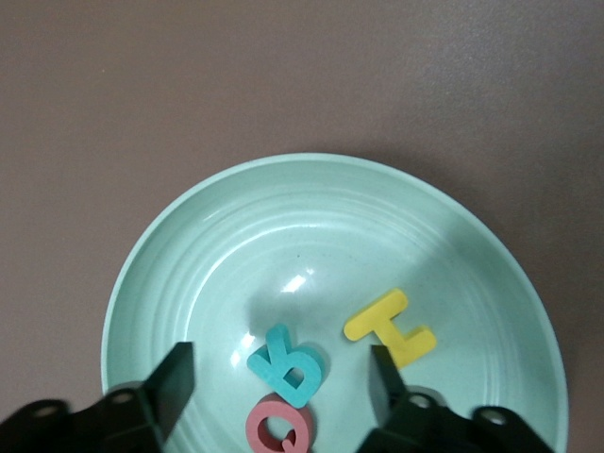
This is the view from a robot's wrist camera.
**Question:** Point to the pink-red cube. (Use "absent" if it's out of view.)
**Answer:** absent

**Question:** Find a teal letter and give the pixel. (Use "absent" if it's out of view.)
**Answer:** x=288, y=365

